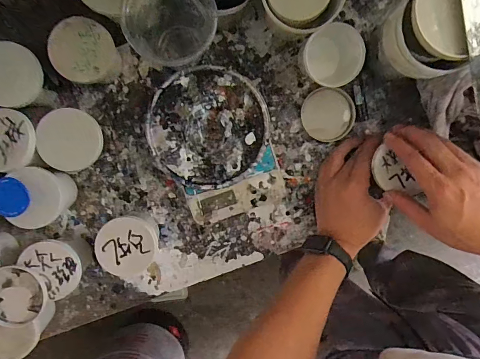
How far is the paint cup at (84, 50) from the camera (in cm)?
43.0
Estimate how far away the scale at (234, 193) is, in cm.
46.1
